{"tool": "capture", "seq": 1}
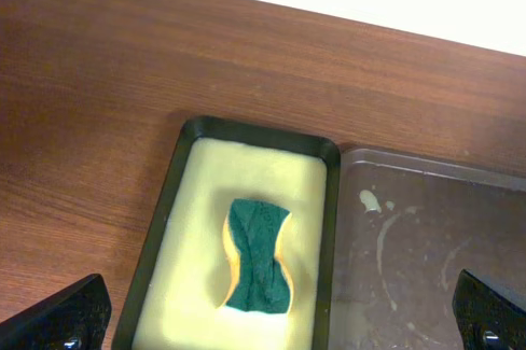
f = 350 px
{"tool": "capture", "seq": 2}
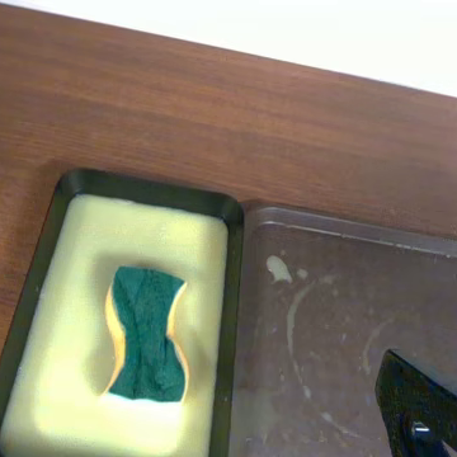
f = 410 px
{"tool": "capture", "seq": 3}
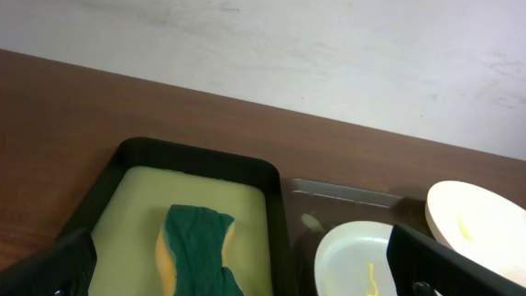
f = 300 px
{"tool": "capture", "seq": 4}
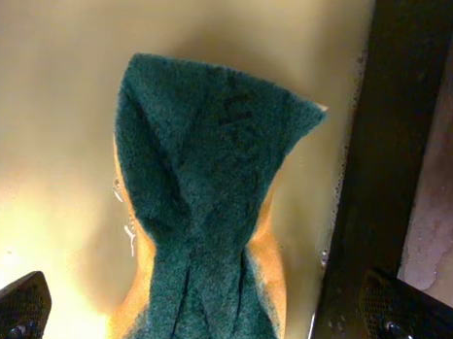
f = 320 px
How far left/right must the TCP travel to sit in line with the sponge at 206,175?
right: 0.1 cm
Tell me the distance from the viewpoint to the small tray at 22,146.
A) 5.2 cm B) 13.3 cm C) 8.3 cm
B
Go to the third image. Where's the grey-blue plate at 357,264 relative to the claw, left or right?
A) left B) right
B
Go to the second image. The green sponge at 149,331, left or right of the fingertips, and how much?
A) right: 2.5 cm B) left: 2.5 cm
B
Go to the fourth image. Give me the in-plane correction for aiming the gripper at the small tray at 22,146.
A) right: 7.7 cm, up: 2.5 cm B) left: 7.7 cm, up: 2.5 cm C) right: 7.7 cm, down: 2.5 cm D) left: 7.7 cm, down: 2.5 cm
B
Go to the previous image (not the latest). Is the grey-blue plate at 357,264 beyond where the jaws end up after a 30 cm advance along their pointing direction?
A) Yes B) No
B
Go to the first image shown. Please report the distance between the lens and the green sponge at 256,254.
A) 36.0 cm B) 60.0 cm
A
